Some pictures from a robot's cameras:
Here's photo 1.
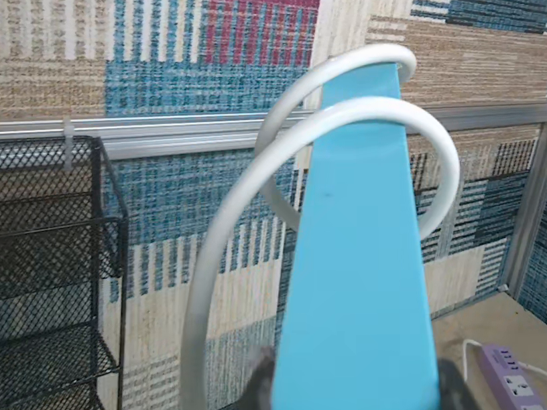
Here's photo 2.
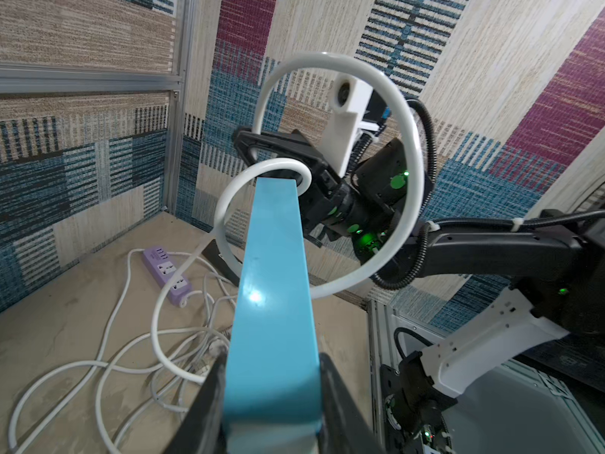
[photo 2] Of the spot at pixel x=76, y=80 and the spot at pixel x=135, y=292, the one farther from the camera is the spot at pixel x=135, y=292.
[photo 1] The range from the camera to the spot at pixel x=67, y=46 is 38.2 cm.
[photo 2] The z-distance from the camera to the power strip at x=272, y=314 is 10.0 cm.
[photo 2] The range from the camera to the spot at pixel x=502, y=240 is 33.0 cm.
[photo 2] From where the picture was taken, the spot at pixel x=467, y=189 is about 65.7 cm away.
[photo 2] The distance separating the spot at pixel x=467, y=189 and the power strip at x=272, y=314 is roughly 69.7 cm.
